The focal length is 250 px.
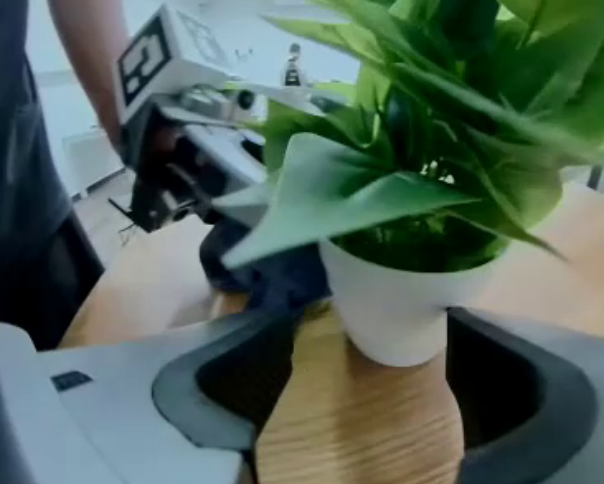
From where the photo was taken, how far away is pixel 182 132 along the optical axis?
0.16 meters

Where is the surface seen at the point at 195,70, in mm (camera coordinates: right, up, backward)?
(-81, 114, -147)

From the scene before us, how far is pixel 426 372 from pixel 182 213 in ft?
0.74

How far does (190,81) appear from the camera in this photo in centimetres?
15.4

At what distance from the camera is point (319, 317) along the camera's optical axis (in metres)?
0.23

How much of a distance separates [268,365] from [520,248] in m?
0.29

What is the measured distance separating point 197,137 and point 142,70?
67mm

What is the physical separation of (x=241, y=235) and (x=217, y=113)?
0.10 m

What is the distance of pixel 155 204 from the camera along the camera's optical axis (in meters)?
0.20

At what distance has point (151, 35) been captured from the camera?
0.13m

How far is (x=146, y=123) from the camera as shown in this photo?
15.1cm

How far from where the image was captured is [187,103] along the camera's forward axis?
0.16 meters

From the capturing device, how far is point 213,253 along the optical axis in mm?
242

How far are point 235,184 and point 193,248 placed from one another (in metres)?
0.27

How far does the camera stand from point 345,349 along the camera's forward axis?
0.645 feet

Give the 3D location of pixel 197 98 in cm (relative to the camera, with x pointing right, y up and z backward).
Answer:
(-8.0, 9.8, -16.0)

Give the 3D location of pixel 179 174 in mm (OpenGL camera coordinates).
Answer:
(-93, 46, -179)
